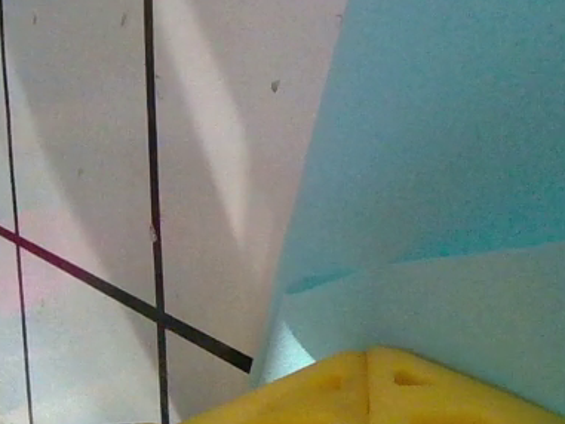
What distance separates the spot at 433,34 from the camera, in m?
Roughly 0.078 m from the viewpoint.
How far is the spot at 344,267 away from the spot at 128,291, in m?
That's roughly 0.082 m.
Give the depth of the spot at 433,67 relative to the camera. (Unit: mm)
Maybe 79 mm.
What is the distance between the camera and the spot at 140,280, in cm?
I'd say 15.6 cm.
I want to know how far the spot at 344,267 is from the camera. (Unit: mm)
Maybe 99 mm.
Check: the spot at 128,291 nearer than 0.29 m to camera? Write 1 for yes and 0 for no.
1
